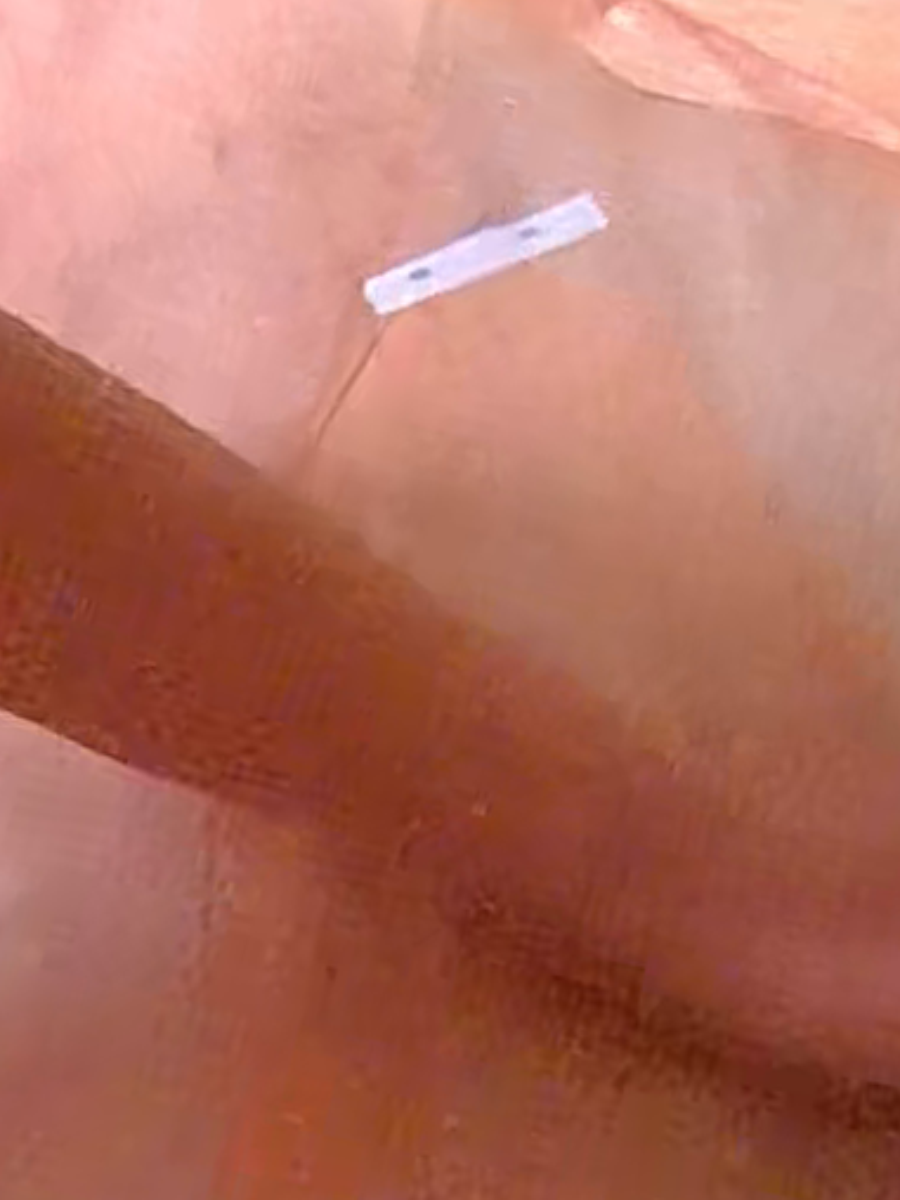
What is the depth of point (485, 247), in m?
0.479
